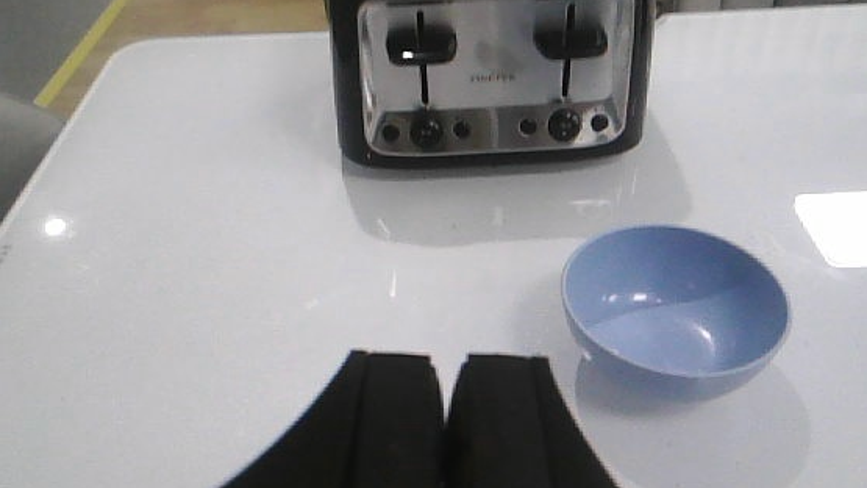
In the camera's frame, what displacement brings the blue bowl at (675, 308) to where the toaster at (491, 14) is? Give left/right, up/down and forward/back. Give it in m. Use signs: + is left and down and forward. -> [+0.122, -0.218, +0.063]
Based on the photo, is the blue bowl at (675, 308) narrow enough to grip with fingers that open to 0.081 m? Write 1 for yes and 0 for no. -> 0
